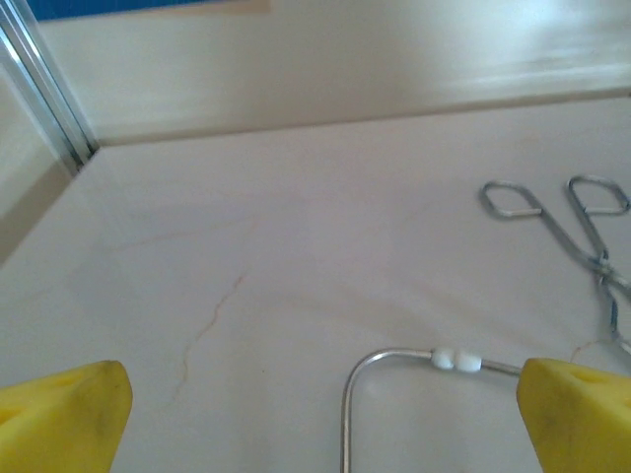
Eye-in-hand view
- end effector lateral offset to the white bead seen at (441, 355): 0.07 m right
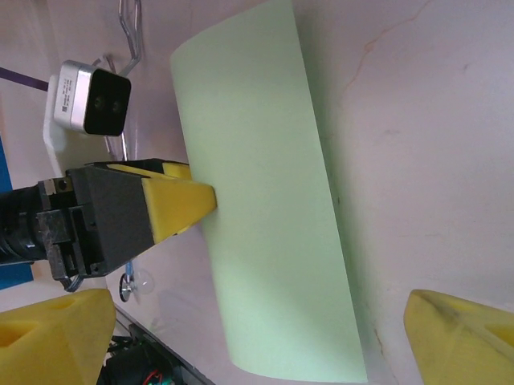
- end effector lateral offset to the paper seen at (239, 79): 0.01 m left
